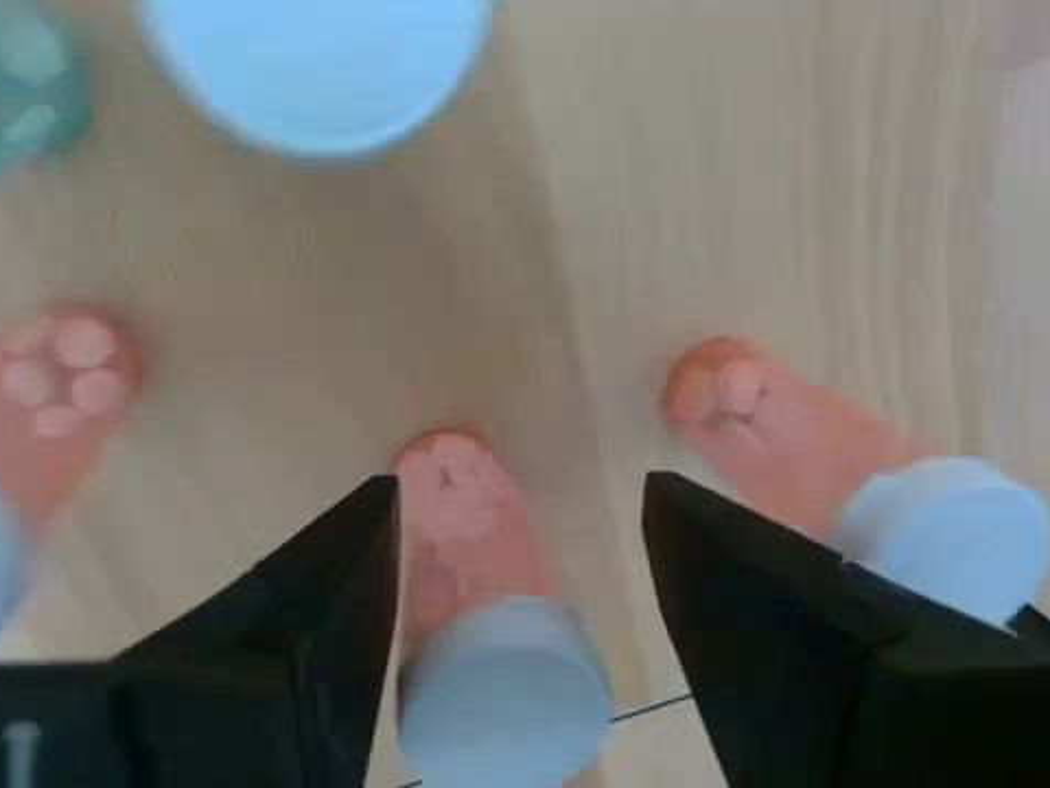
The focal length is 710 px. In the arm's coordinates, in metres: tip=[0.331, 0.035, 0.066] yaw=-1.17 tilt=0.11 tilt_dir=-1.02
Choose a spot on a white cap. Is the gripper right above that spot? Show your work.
White cap: pixel (318, 75)
Spot straight below the gripper: (521, 513)
Offset right in the image ≈ -0.025 m
Offset up in the image ≈ 0.059 m
Image right, in the arm's axes = (cos(yaw), sin(yaw)) = (cos(-1.17), sin(-1.17)) = (0.390, -0.921)
Image up, in the arm's axes = (-sin(yaw), cos(yaw)) = (0.921, 0.390)
Move = offset right · image right + offset up · image up = -0.025 · (0.390, -0.921) + 0.059 · (0.921, 0.390) = (0.045, 0.046) m
Goal = tip + move = (0.331, 0.035) + (0.045, 0.046) = (0.376, 0.081) m
Length of the move = √(0.045² + 0.046²) = 0.064 m
Lined up (within 0.02 m)? 0.064 ≥ 0.02, so no
